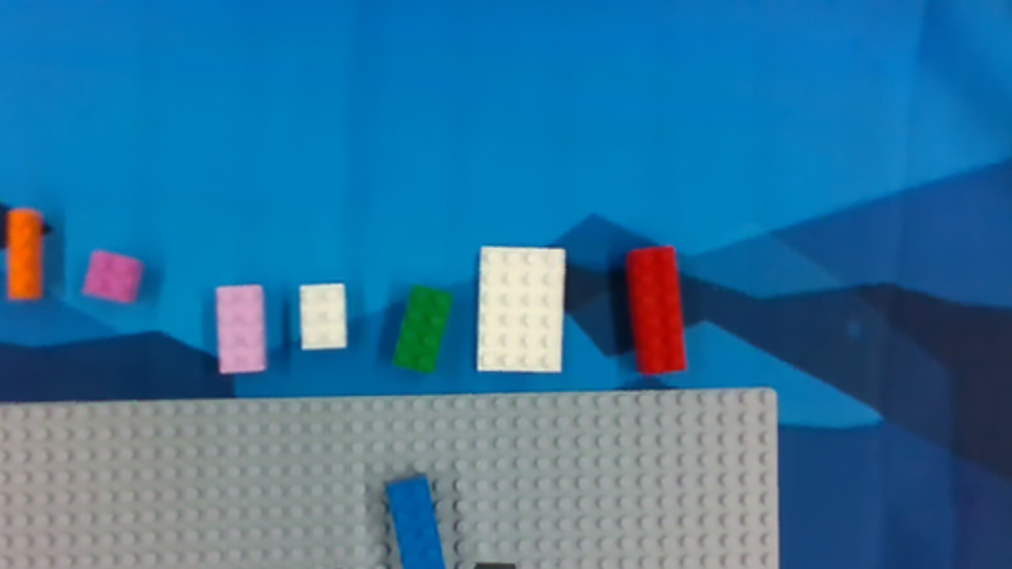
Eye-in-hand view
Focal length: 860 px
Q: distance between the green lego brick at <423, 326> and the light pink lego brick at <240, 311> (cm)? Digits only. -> 7.0
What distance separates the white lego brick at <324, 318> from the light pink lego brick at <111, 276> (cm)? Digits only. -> 8.1
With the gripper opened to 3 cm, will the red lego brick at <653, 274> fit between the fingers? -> yes
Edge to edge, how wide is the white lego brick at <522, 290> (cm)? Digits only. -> 3.2
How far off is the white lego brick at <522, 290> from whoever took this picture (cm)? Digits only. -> 33.4
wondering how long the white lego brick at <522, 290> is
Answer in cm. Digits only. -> 4.8
